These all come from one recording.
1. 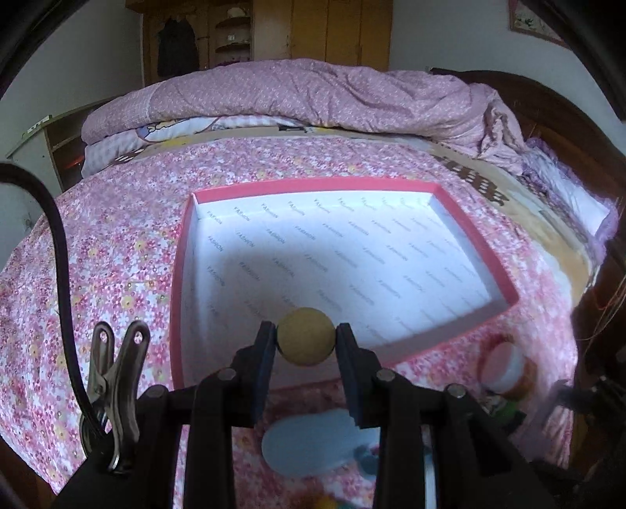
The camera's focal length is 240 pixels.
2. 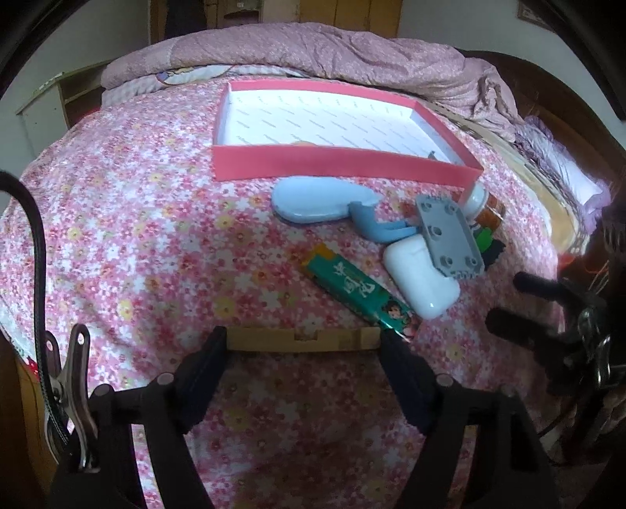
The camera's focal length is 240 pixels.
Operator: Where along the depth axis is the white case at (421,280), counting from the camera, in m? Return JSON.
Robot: {"result_m": 0.132}
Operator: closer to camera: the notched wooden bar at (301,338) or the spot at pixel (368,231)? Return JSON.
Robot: {"result": "notched wooden bar at (301,338)"}
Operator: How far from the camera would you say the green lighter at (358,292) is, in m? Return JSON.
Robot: {"result_m": 0.132}
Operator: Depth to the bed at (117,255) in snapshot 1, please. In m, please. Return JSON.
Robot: {"result_m": 0.186}
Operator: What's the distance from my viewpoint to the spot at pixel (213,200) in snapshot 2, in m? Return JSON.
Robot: {"result_m": 0.164}
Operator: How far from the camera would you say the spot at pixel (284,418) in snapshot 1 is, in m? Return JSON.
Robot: {"result_m": 0.126}
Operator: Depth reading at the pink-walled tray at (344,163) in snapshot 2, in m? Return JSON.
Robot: {"result_m": 0.179}
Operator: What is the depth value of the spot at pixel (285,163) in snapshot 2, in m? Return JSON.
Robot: {"result_m": 0.169}
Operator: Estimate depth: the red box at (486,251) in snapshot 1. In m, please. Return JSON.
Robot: {"result_m": 0.199}
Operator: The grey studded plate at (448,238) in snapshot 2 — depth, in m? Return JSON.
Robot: {"result_m": 0.145}
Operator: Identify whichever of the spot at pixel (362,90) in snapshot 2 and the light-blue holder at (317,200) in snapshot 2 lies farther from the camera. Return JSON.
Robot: {"result": "spot at pixel (362,90) in snapshot 2"}
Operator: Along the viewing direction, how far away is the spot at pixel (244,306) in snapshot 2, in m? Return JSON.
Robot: {"result_m": 0.129}
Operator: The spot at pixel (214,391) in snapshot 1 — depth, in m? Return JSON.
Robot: {"result_m": 0.067}
